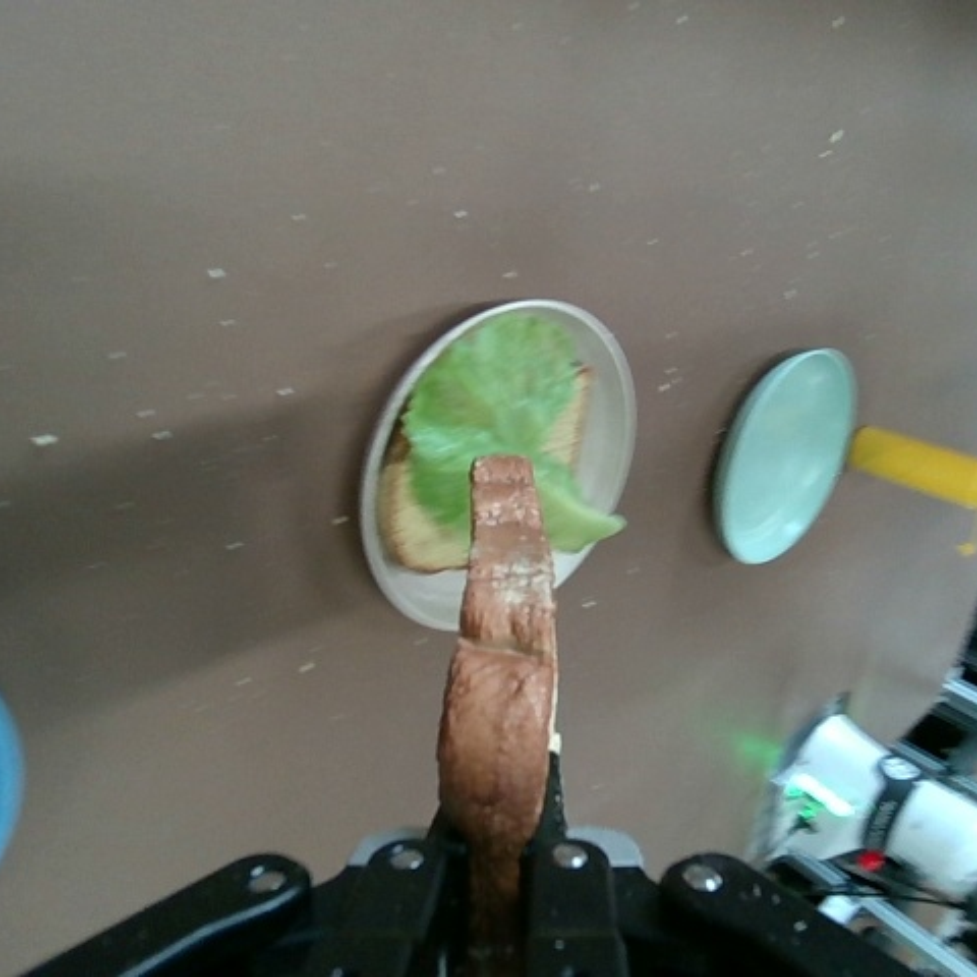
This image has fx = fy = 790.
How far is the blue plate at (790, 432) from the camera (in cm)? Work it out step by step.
Actual size ≈ 19.9 cm
Edge pixels: (736, 555), (831, 351)
Size in pixels = √((831 - 736)² + (555 - 351)²) = 225 px
Depth = focal length × actual size / size in pixels = 790 × 19.9 / 225 = 69.9 cm
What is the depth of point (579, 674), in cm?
62.8
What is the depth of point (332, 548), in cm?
42.0
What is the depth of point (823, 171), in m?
0.622
